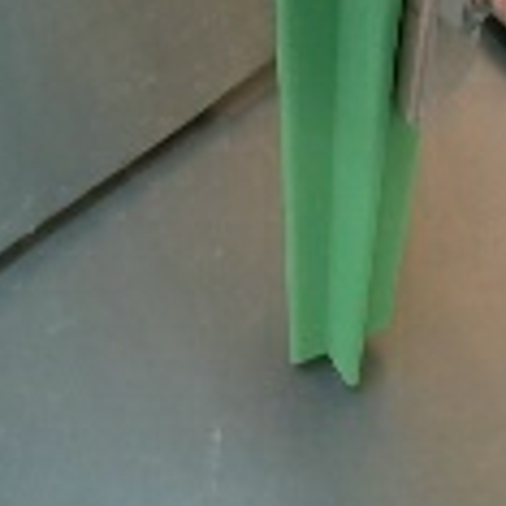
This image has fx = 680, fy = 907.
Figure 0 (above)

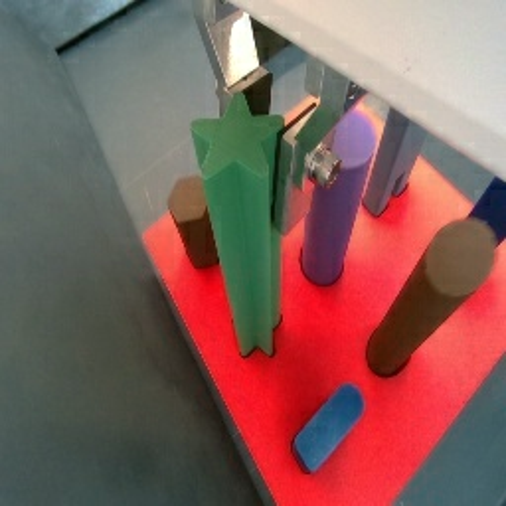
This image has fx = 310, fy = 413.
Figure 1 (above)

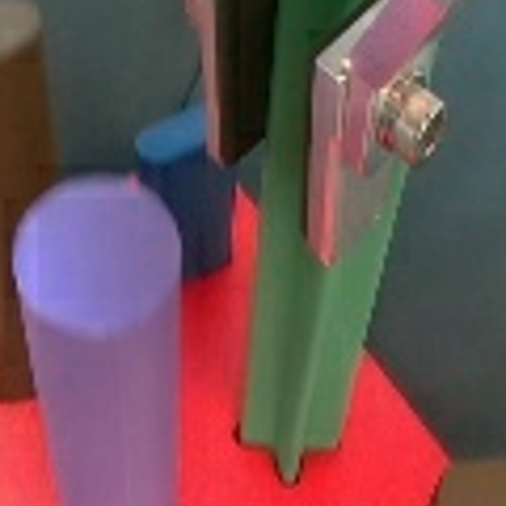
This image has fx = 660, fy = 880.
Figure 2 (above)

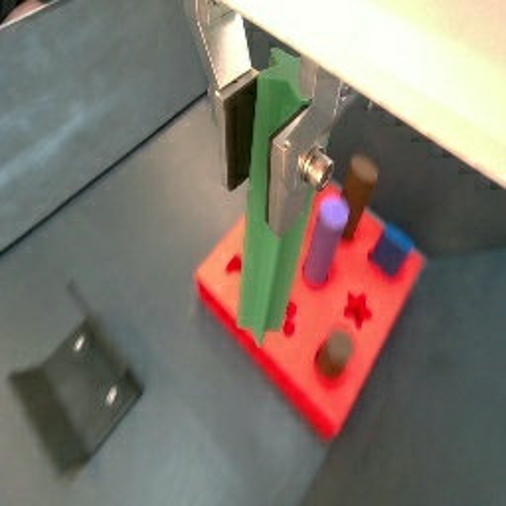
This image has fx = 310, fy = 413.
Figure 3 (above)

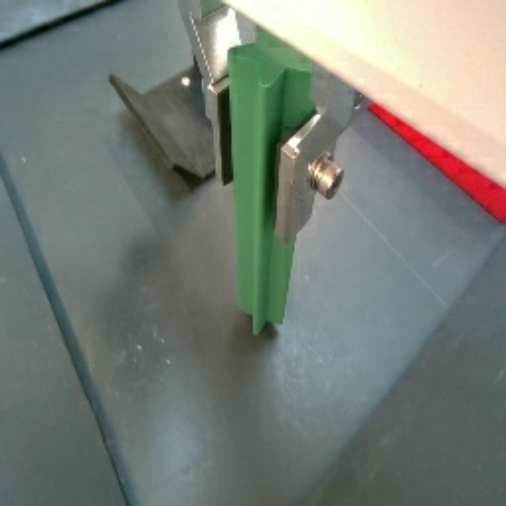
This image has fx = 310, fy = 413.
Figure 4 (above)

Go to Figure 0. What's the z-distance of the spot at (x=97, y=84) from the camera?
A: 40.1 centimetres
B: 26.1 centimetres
B
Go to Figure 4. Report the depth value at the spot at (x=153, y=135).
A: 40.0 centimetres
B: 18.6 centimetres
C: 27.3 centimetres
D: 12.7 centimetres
C
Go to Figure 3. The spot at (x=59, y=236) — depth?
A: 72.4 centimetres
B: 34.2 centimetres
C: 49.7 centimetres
C
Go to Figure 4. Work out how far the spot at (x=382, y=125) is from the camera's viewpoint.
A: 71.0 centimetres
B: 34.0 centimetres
B
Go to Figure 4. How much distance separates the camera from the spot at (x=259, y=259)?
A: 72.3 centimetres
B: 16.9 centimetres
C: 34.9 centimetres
B
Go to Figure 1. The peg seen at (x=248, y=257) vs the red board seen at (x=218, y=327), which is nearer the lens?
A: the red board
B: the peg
B
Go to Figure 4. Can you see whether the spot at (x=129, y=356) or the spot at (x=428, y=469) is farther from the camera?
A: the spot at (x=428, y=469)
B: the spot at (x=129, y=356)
B
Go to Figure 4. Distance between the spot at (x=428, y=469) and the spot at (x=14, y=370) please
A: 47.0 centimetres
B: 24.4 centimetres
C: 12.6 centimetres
B
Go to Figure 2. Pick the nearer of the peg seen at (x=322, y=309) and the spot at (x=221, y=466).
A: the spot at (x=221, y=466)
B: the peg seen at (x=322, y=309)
B
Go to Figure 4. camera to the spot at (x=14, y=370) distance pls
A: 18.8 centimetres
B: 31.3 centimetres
A
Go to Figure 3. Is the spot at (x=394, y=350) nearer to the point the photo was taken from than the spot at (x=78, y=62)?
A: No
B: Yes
B
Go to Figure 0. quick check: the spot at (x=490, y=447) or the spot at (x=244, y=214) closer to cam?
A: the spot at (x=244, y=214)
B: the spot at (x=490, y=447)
B
